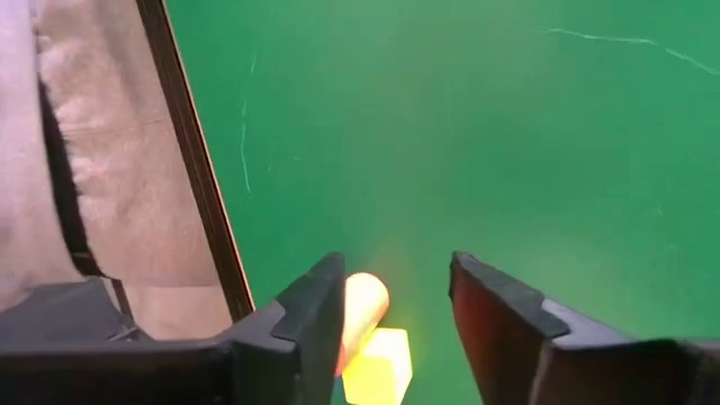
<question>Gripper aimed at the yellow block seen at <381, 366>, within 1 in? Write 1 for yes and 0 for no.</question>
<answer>0</answer>
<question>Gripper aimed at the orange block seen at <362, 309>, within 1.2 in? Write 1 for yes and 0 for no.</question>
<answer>0</answer>
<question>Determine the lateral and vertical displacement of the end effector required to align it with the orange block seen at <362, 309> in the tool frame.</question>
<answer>1.3 cm to the left and 6.1 cm down.</answer>
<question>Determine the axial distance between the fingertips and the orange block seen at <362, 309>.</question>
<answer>6.2 cm.</answer>
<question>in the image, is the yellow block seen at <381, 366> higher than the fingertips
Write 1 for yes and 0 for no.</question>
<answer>0.</answer>
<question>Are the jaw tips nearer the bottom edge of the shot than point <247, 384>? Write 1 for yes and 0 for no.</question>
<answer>0.</answer>
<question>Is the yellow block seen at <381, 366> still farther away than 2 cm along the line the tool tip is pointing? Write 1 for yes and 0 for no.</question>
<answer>1</answer>
